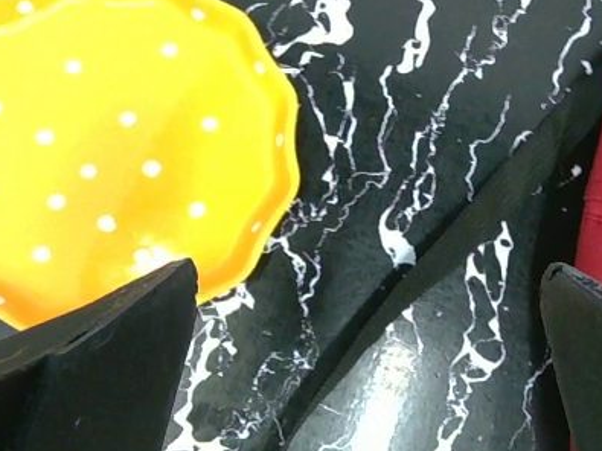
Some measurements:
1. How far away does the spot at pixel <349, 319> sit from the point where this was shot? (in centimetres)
approximately 32.5 cm
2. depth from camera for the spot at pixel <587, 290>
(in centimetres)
approximately 11.6 cm
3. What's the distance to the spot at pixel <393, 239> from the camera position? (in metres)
approximately 0.332 m
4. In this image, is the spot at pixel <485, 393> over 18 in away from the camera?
no
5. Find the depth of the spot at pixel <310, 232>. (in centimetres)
approximately 33.1 cm
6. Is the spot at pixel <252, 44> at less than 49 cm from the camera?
yes
